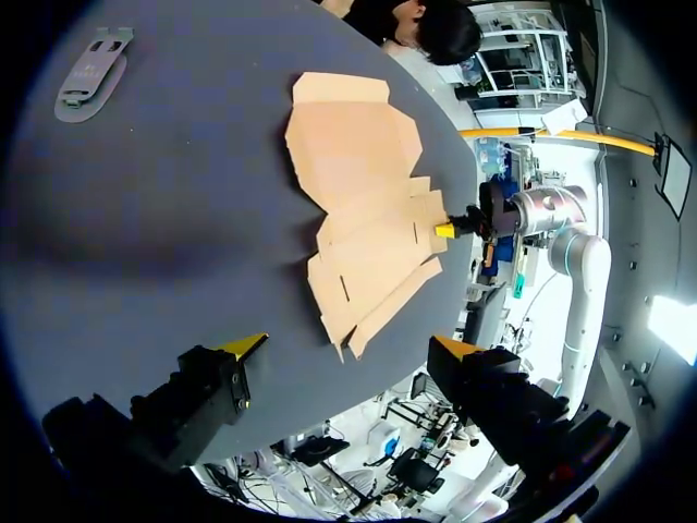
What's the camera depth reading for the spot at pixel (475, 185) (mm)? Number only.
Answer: 694
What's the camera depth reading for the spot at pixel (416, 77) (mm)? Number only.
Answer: 1677
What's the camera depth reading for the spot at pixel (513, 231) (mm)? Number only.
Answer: 396
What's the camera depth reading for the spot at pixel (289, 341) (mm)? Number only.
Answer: 260
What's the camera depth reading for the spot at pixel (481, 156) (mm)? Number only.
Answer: 2990
